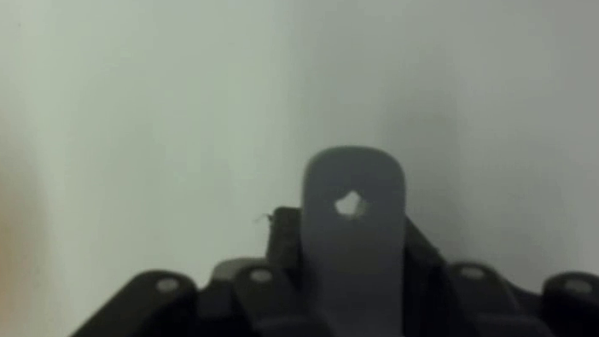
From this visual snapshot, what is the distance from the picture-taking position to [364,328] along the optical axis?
0.512ft

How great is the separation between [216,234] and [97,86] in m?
0.067

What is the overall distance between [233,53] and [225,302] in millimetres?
116

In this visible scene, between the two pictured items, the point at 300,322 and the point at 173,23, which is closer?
the point at 300,322

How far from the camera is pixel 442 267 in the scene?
0.145m

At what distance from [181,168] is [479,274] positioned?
0.115m

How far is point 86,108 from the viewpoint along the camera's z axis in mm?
214

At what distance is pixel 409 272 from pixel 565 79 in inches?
4.13

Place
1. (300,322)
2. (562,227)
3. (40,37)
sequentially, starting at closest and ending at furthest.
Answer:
1. (300,322)
2. (40,37)
3. (562,227)

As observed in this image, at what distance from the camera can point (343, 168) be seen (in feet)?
0.524

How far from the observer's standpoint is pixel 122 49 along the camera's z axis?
0.212m

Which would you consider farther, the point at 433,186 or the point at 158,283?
the point at 433,186

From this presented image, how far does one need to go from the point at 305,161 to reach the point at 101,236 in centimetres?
7.8

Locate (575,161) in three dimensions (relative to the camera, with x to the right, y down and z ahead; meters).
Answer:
(0.093, -0.002, 0.228)

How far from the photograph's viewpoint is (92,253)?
8.67 inches

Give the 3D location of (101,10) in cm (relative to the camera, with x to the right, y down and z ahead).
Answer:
(-6.8, -5.5, 21.0)

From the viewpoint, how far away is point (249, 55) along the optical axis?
216 mm

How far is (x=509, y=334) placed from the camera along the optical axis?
109 mm

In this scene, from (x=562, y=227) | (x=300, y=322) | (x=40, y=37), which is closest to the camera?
(x=300, y=322)

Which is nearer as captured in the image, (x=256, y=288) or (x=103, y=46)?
(x=256, y=288)

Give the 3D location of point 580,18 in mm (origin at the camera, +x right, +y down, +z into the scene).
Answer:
(92, -50, 222)

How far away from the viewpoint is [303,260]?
159 millimetres

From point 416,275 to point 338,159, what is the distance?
0.034 metres
